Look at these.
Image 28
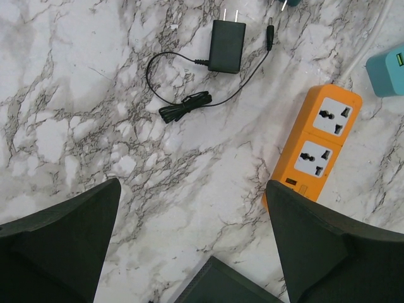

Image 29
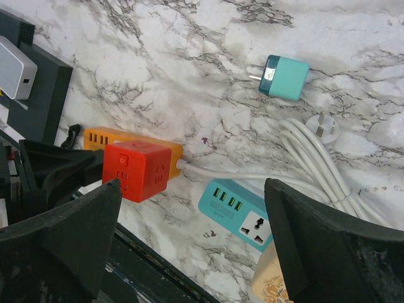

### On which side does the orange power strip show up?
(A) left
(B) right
(A) left

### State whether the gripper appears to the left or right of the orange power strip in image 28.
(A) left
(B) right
(A) left

